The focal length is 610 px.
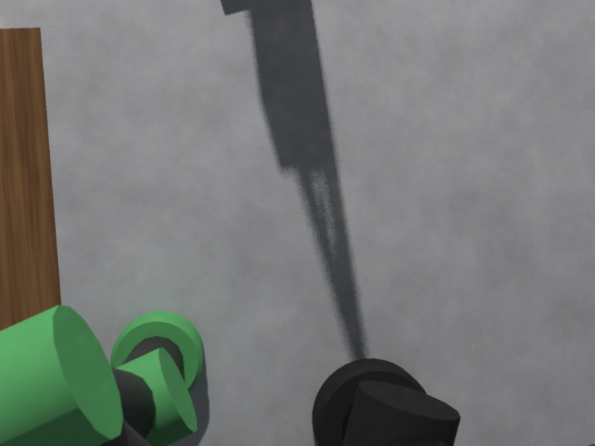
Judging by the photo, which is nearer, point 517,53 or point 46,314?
point 46,314

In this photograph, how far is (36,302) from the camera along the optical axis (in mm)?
563

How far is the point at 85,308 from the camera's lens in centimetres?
56.8

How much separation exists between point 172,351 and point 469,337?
293 mm

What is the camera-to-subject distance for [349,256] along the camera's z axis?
59.3cm

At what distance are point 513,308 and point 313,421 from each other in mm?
230

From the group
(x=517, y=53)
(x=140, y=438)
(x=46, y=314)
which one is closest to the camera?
(x=46, y=314)

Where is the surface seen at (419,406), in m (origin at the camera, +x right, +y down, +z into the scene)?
(0.097, 0.147, 0.487)

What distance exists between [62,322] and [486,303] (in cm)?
45.7

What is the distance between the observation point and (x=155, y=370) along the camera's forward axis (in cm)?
39.4

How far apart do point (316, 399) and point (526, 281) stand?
242 mm

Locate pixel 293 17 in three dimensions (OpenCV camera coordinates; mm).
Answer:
(-4, -197, 582)

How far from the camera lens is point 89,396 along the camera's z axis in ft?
0.816

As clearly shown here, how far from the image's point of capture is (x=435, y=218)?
0.601 meters

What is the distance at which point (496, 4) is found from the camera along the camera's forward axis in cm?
60.3

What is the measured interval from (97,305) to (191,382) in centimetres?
11.6

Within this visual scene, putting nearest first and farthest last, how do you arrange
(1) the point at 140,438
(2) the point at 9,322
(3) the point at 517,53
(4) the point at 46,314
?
(4) the point at 46,314, (1) the point at 140,438, (2) the point at 9,322, (3) the point at 517,53

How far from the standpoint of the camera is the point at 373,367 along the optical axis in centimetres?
56.5

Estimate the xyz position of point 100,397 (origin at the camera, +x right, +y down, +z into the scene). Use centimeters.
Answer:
(-8.4, 7.5, 26.1)

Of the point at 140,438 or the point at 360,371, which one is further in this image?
the point at 360,371

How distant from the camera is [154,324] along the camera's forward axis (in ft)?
1.773

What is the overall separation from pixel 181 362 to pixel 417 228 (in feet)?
0.846
